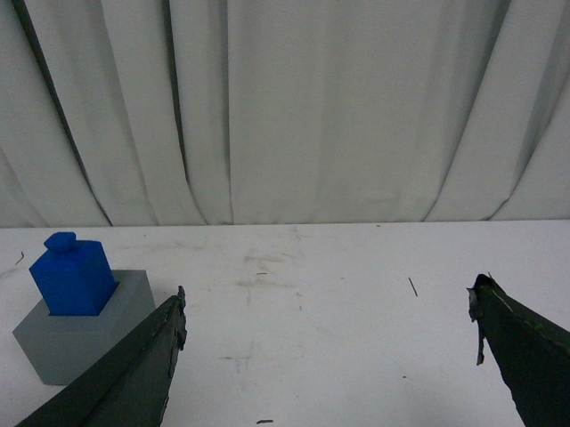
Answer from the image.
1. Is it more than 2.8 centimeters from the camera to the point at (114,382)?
Yes.
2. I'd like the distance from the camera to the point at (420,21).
It's roughly 43.3 centimeters from the lens.
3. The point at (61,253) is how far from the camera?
31.4 centimeters, roughly.
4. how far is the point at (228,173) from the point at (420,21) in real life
I'd say 33.0 centimeters.
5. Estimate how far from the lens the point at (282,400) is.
I'd say 34.3 centimeters.
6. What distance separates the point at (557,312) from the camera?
It's about 44.4 centimeters away.
